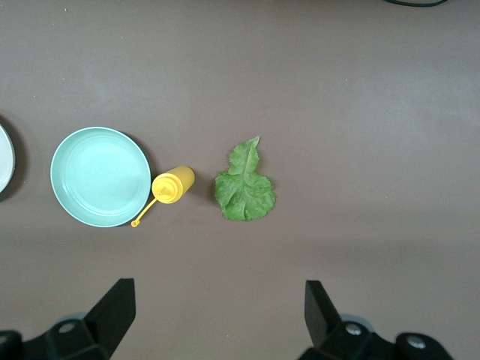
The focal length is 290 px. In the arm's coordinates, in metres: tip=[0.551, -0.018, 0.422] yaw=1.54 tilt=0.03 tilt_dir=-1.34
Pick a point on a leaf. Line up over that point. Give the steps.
Leaf: at (245, 196)
Where the gripper would land: (240, 185)
Offset right in the image: about 0.011 m
Offset up in the image: about -0.022 m
Image right, in the arm's axes = (cos(yaw), sin(yaw)) = (cos(1.54), sin(1.54)) = (0.031, 1.000)
Image up, in the arm's axes = (-sin(yaw), cos(yaw)) = (-1.000, 0.031)
Move = offset right * image right + offset up * image up = 0.011 * (0.031, 1.000) + (-0.022) * (-1.000, 0.031) = (0.022, 0.010) m
New position = tip + move = (0.551, -0.018) + (0.022, 0.010) = (0.573, -0.008) m
Distance to move = sqrt(0.022^2 + 0.010^2) = 0.024 m
Lined up before moving (within 0.02 m)? 0.024 >= 0.02, so no
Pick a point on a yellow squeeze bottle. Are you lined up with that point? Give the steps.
Yellow squeeze bottle: at (170, 184)
Where the gripper would land: (240, 185)
Offset right in the image: about -0.100 m
Offset up in the image: about 0.023 m
Image right, in the arm's axes = (cos(yaw), sin(yaw)) = (cos(1.54), sin(1.54)) = (0.031, 1.000)
Image up, in the arm's axes = (-sin(yaw), cos(yaw)) = (-1.000, 0.031)
Move = offset right * image right + offset up * image up = -0.100 * (0.031, 1.000) + 0.023 * (-1.000, 0.031) = (-0.026, -0.099) m
New position = tip + move = (0.551, -0.018) + (-0.026, -0.099) = (0.525, -0.117) m
Distance to move = sqrt((-0.026)^2 + (-0.099)^2) = 0.102 m
Lined up (within 0.02 m)? 0.102 >= 0.02, so no
